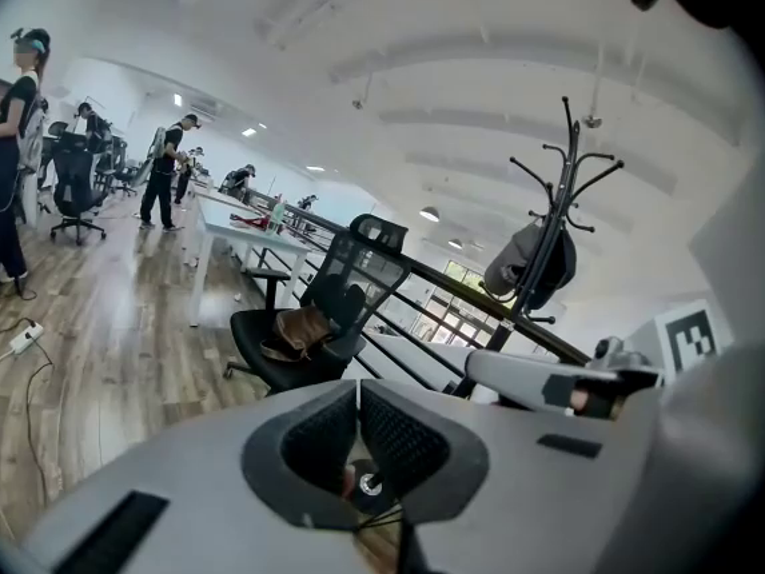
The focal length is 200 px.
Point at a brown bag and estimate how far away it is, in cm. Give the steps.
Position in the image: (303, 329)
Edges: (276, 315), (308, 350)
Apparent span = √((308 - 276)² + (350 - 315)²) = 47 px
True span ≈ 20.9 cm
Distance = focal length · true span / apparent span = 200 · 20.9 / 47 = 88.9 cm
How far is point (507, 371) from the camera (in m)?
0.096
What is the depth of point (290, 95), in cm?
265.9
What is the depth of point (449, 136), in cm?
322.1
